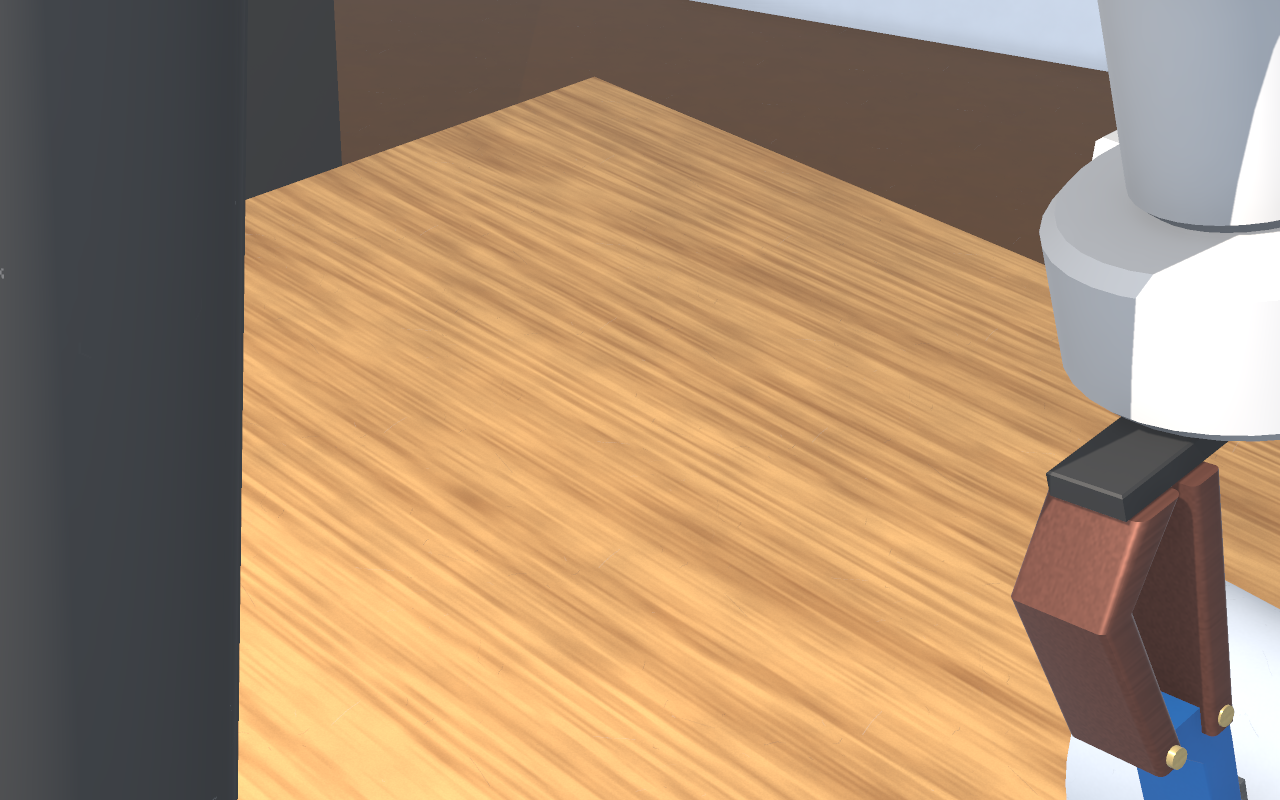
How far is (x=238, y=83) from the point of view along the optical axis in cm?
25.8

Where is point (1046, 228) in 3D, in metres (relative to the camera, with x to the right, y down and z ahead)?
(0.080, -0.034, 0.365)

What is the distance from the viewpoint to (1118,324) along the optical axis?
341 millimetres

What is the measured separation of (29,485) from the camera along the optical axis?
257 mm

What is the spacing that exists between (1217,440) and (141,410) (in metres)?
0.200

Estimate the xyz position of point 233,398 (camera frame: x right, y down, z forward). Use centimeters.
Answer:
(-6.2, 0.0, 28.1)

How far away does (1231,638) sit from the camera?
426 millimetres

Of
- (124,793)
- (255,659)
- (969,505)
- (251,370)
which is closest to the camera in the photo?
(124,793)

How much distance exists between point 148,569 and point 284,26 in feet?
4.268

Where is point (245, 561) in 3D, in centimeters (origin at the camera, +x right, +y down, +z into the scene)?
(-17.8, 7.3, 83.6)

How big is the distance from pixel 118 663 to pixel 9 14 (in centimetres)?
10.3

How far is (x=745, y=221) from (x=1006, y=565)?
35.9 centimetres

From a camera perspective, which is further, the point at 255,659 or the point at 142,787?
the point at 255,659

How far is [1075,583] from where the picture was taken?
13.58 inches

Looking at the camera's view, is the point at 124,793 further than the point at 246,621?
No

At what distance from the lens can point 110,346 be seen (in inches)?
9.89

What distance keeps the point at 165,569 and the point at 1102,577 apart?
169mm

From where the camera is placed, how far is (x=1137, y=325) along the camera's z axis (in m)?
0.337

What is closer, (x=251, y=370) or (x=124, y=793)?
(x=124, y=793)

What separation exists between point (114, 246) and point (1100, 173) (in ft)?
0.690

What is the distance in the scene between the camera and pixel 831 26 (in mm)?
3778

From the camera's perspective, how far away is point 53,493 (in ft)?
0.848

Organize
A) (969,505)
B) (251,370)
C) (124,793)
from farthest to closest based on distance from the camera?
(251,370) > (969,505) > (124,793)
